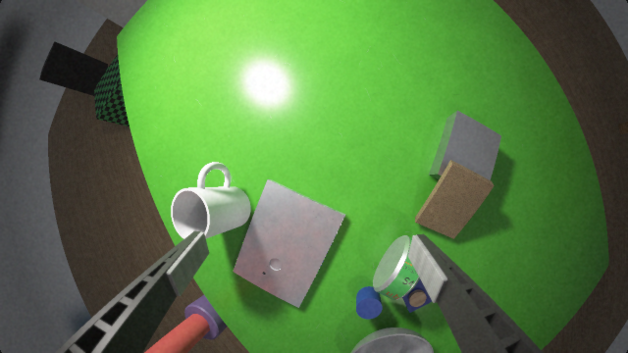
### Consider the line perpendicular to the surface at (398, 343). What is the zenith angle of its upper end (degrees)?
around 1 degree

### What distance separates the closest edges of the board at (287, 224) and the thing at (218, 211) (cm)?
around 1.0 centimeters

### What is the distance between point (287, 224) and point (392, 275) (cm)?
around 16.8 centimeters

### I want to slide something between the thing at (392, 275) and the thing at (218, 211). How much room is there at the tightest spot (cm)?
around 21.3 centimeters

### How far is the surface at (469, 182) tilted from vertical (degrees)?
around 59 degrees

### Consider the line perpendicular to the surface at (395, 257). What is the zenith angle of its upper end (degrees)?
around 89 degrees

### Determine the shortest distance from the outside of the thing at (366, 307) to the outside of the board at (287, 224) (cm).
around 7.2 centimeters

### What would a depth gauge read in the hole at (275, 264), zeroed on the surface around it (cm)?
around 0.4 centimeters

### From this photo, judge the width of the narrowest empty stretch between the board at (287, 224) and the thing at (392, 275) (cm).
around 7.6 centimeters

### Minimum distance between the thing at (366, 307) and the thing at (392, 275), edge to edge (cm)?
around 1.6 centimeters

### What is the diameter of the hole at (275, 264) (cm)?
around 2.1 centimeters

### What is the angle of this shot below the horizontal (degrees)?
around 79 degrees

